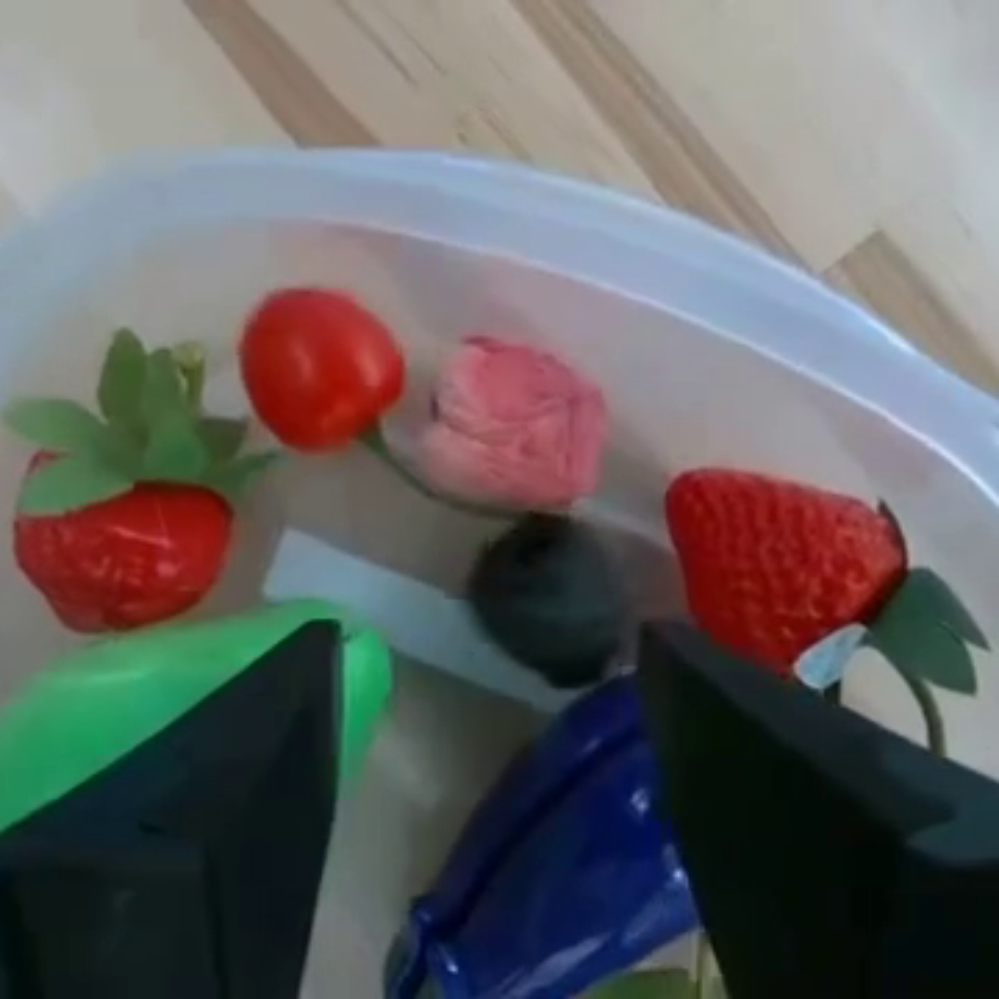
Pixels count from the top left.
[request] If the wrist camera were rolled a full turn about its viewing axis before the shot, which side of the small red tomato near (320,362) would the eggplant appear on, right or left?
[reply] right
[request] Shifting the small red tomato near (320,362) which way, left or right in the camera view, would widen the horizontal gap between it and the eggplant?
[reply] left
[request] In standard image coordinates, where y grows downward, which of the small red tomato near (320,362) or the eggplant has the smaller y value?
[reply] the small red tomato
